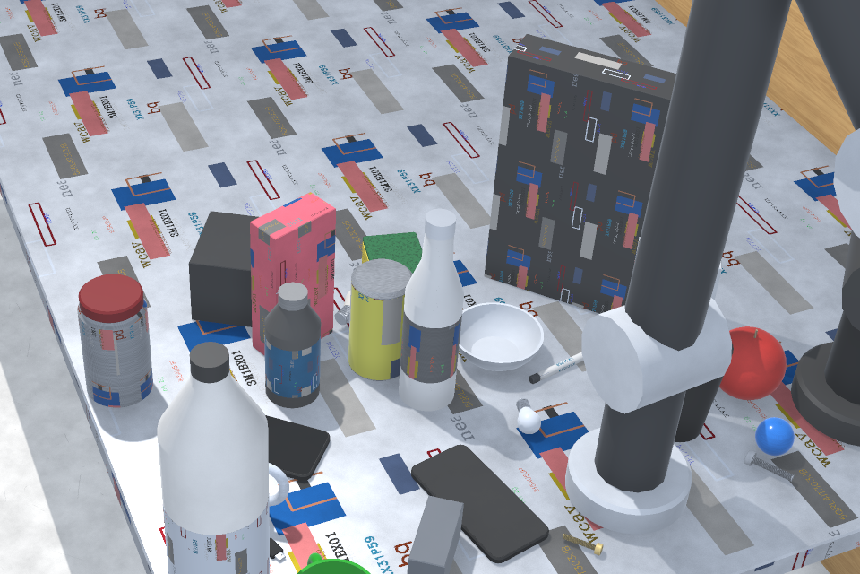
- distance camera to the bolt at [766, 465]: 1.46 m.
- distance from camera to the jar at [115, 340]: 1.42 m.
- point [467, 343] z-depth: 1.58 m.
- point [81, 422] vs the block at [436, 537] depth delta: 1.02 m.
- the bolt at [766, 465] ↔ point [649, 486] distance: 0.15 m.
- the can at [377, 318] depth: 1.48 m.
- Euclidean distance the block at [436, 537] to point [63, 411]: 1.21 m.
